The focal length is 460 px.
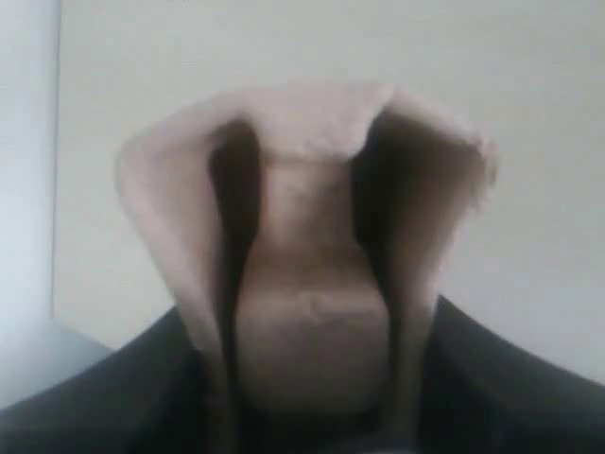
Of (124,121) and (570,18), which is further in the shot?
(124,121)

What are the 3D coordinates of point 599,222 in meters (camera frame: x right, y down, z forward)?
(0.163, 0.009, 0.257)

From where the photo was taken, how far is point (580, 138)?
259 mm

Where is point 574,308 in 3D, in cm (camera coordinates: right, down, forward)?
(15.4, 5.8, 26.4)

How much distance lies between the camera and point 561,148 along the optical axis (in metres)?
0.263

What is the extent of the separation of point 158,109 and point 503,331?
0.311 meters

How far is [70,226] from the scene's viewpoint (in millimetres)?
454

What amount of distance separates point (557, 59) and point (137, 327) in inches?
15.03

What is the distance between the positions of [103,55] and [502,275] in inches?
14.73

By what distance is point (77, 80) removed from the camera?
0.438m

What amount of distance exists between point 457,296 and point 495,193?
6.8 centimetres

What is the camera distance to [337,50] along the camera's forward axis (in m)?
0.322

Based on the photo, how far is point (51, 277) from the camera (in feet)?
1.548

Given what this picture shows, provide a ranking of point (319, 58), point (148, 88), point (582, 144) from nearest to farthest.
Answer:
point (582, 144), point (319, 58), point (148, 88)

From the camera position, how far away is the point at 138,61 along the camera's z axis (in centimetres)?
40.4

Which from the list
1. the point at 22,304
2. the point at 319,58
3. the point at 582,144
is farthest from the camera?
the point at 22,304

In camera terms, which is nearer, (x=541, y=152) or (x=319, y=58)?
(x=541, y=152)

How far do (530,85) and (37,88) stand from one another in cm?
43.4

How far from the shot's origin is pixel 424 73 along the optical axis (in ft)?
0.969

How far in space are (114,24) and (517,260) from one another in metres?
0.375

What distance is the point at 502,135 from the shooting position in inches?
10.88

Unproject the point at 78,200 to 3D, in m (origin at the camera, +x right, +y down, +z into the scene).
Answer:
(-0.211, -0.006, 0.447)

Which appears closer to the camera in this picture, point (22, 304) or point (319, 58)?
point (319, 58)
